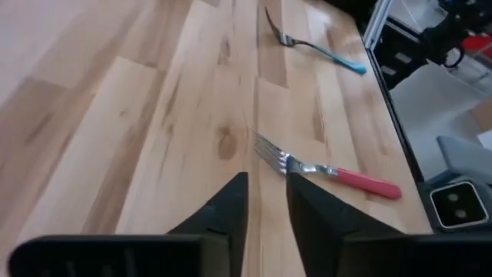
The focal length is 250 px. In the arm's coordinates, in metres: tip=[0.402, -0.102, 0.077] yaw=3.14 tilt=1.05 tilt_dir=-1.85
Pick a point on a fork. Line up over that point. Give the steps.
Fork: at (284, 162)
Where the gripper would land: (210, 235)
Error right in the picture ~ 0.064 m
Error up in the picture ~ 0.072 m
Picture right, in the arm's axes = (cos(yaw), sin(yaw)) = (cos(3.14), sin(3.14)) = (-1.000, 0.002)
Picture up, in the arm's axes = (-sin(yaw), cos(yaw)) = (-0.002, -1.000)
Move = error right * picture right + error up * picture up = 0.064 * (-1.000, 0.002) + 0.072 * (-0.002, -1.000) = (-0.064, -0.072) m
Goal = tip + move = (0.402, -0.102) + (-0.064, -0.072) = (0.338, -0.174) m
Distance to move = sqrt((-0.064)**2 + (-0.072)**2) = 0.096 m
Lined up already (within 0.02 m)? 0.096 >= 0.02, so no
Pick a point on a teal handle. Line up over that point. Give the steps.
Teal handle: at (357, 68)
Where the gripper would land: (210, 235)
Error right in the picture ~ 0.215 m
Error up in the picture ~ 0.279 m
Picture right, in the arm's axes = (cos(yaw), sin(yaw)) = (cos(3.14), sin(3.14)) = (-1.000, 0.002)
Picture up, in the arm's axes = (-sin(yaw), cos(yaw)) = (-0.002, -1.000)
Move = error right * picture right + error up * picture up = 0.215 * (-1.000, 0.002) + 0.279 * (-0.002, -1.000) = (-0.216, -0.279) m
Goal = tip + move = (0.402, -0.102) + (-0.216, -0.279) = (0.186, -0.381) m
Distance to move = sqrt((-0.216)**2 + (-0.279)**2) = 0.353 m
Lined up already (within 0.02 m)? 0.353 >= 0.02, so no
